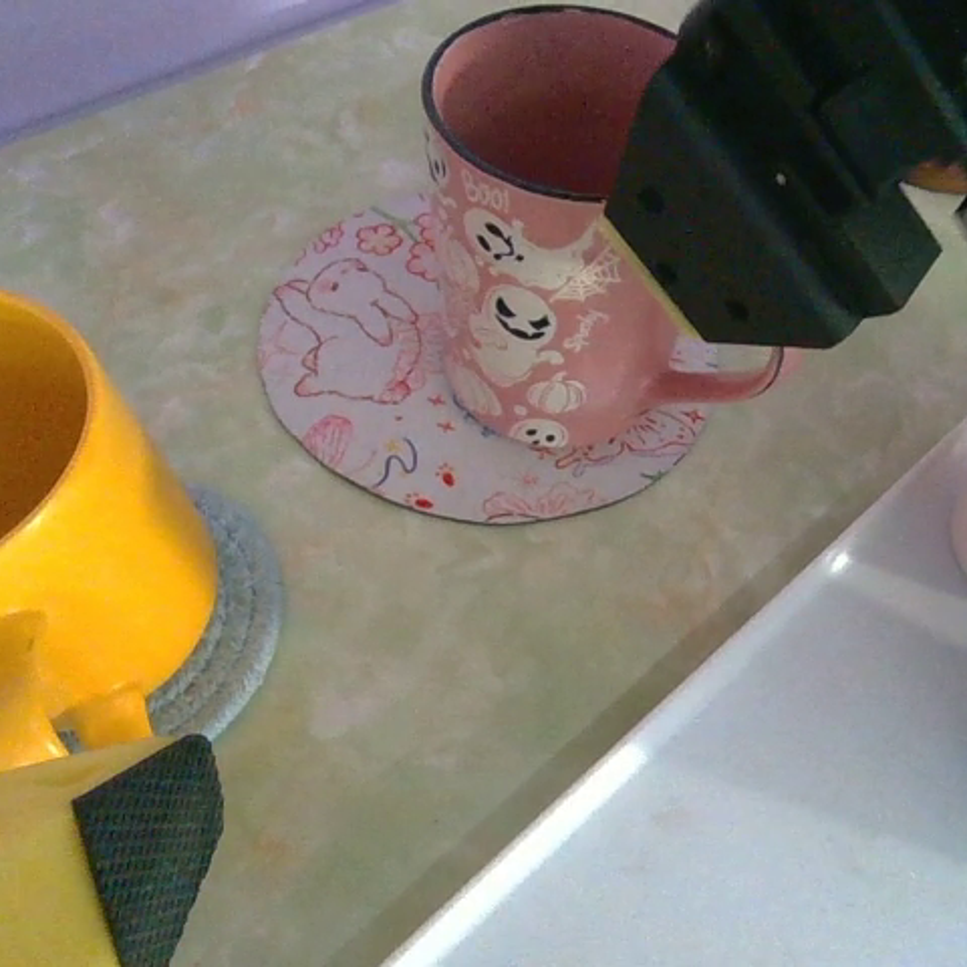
To face the pink cup near column 528, row 283 head-on, the hand should translate 2.0 cm left and 1.4 cm up.
In the pointing direction, the distance still to close between the jaws and the patterned coaster near column 377, row 403 is 20.4 cm.
To line up with the grey coaster near column 226, row 625, the gripper must shift left.
Lining my fingers up with the yellow cup near column 43, row 504 takes a sideways move of 11.0 cm left.
In this image, the patterned coaster near column 377, row 403 sits on the gripper's left.
